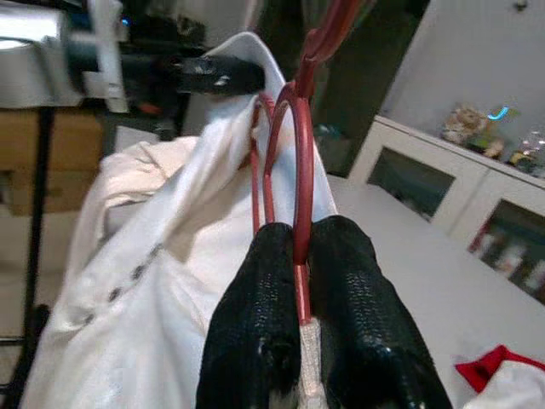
> Please report how much more distance separates the camera from the point at (31, 21) than from the point at (280, 266). (in cm)
I'd say 15cm.
> Please report how much more distance separates the camera from the point at (219, 132) than from the point at (314, 268). (in cm)
I'd say 19cm.
> Please report how much more distance separates the camera from the point at (173, 65) than from the point at (379, 279). (in cm)
I'd say 19cm.
> Quick one: depth of the point at (83, 80), in cm?
25cm, roughly.
> From the point at (83, 80), how far is the point at (314, 268), in cm?
Around 25cm.
